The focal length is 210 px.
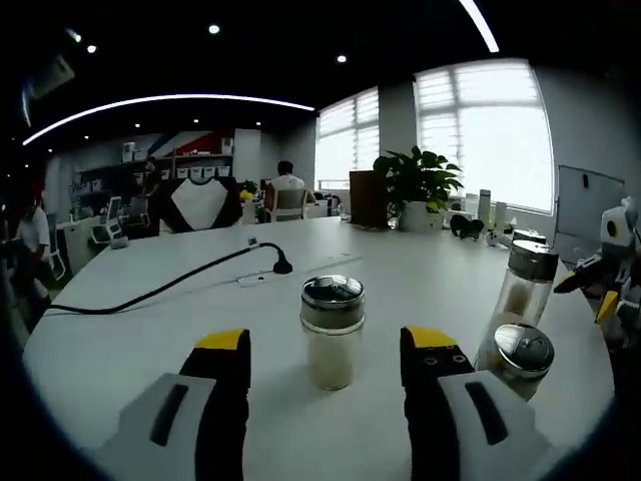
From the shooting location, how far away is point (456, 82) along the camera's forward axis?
165.8 cm

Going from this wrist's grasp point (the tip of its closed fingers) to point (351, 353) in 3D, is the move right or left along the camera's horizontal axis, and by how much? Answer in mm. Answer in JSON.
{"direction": "right", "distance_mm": 19}

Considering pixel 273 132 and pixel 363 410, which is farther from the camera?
pixel 273 132

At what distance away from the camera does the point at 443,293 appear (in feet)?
0.99

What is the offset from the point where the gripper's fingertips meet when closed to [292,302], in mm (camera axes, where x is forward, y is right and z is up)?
(159, -46, -40)

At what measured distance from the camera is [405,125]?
93.59 inches

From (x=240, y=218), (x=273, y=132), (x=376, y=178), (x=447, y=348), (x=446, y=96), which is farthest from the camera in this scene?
(x=273, y=132)

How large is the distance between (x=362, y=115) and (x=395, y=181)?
2859 mm

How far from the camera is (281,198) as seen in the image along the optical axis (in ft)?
8.24

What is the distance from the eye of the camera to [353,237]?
691mm

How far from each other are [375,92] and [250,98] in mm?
2049

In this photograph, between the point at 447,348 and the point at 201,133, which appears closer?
the point at 447,348

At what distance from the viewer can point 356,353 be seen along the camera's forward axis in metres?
0.14

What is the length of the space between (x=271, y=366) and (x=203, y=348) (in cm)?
10.8

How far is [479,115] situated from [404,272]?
7.912 ft

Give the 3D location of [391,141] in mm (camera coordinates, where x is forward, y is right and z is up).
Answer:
(2613, 883, 1332)

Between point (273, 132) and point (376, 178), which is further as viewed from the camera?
point (273, 132)

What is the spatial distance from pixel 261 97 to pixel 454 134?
9.834 ft

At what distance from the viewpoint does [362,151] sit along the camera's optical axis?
3.18 meters

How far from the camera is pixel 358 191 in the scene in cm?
94.4

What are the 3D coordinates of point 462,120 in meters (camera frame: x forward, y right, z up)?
(1.778, 1.553, 1.349)

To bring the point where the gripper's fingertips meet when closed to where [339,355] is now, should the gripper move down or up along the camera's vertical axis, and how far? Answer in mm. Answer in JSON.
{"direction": "down", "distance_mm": 31}

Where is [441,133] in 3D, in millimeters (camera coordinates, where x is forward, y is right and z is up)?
(2048, 1374, 1256)

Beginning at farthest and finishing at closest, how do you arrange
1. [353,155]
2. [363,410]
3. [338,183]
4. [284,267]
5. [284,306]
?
[338,183], [353,155], [284,267], [284,306], [363,410]

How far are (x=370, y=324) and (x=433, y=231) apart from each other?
2.268 ft

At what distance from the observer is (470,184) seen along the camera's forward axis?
6.212 feet

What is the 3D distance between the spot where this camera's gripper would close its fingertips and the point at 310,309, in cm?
1.0
